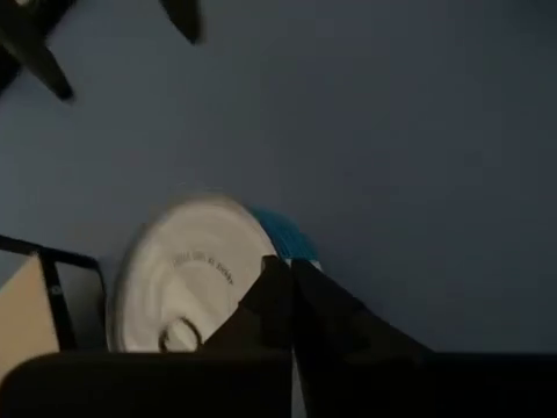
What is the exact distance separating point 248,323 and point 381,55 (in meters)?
0.197

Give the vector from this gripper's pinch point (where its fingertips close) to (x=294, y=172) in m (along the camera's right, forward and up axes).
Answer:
(0.004, 0.112, 0.042)

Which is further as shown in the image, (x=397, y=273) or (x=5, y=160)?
(x=5, y=160)

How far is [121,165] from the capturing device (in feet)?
0.982

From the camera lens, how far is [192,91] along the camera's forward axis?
28.6cm

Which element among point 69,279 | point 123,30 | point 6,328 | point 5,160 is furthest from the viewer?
point 5,160

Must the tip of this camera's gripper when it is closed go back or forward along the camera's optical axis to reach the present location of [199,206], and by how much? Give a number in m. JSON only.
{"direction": "forward", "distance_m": 0.038}

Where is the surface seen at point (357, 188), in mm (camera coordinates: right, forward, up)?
(42, 202, 11)

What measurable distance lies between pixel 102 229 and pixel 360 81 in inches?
8.52

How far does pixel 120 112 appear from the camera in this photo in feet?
1.058

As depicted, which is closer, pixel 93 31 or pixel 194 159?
pixel 194 159

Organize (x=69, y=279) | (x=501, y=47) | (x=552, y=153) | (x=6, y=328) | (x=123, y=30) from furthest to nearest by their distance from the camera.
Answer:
(x=123, y=30)
(x=69, y=279)
(x=6, y=328)
(x=501, y=47)
(x=552, y=153)

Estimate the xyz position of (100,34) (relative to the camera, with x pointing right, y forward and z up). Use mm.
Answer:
(-186, 383, 182)

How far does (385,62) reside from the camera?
216 mm

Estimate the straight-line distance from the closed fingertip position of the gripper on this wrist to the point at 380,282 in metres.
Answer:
0.085

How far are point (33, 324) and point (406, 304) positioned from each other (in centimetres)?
21.6

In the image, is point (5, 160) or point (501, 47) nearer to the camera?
point (501, 47)

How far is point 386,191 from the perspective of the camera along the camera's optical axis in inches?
7.63

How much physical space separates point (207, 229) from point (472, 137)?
0.133m

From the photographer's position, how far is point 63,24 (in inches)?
17.13

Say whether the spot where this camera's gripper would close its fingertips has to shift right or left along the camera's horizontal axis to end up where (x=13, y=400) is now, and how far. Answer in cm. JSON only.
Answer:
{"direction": "left", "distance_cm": 3.1}

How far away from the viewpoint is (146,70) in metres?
0.322

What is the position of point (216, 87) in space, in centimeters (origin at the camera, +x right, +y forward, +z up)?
(-4.6, 27.4, 8.9)

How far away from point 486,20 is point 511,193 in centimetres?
9.4

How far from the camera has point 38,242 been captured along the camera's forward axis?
1.060 feet

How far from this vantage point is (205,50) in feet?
0.955

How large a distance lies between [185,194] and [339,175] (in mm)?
109
